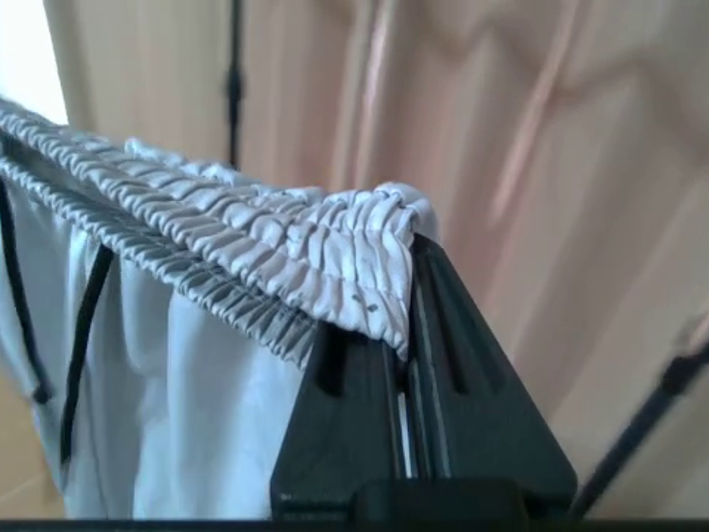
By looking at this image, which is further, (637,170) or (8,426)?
(8,426)

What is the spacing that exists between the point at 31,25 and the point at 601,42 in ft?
4.098

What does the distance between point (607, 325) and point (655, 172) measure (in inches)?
9.07

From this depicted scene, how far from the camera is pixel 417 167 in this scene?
0.776 metres

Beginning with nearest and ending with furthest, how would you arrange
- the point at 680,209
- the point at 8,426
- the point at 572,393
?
the point at 680,209
the point at 572,393
the point at 8,426

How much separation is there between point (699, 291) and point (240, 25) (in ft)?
2.661

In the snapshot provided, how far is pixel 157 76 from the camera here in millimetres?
1002

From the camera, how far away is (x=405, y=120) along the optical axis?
728 millimetres

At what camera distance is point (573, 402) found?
30.69 inches

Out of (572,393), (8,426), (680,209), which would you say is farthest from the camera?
(8,426)

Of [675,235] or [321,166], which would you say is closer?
[675,235]

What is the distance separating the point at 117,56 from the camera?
1057mm

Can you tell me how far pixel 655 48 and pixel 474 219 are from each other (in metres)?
0.298

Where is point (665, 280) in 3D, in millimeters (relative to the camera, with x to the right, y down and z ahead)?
(403, 18, 620)

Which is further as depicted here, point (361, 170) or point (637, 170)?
point (361, 170)

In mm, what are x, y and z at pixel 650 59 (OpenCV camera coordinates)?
(332, -231, 537)

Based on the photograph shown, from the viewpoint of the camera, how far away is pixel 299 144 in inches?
33.05

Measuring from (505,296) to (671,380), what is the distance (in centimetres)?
37.0

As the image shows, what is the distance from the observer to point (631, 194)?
604mm

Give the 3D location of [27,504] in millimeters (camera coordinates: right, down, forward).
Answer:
(-656, 478, 956)

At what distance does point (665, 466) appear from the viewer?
73.0cm

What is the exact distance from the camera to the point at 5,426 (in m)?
1.077

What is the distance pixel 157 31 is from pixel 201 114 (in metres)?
0.174
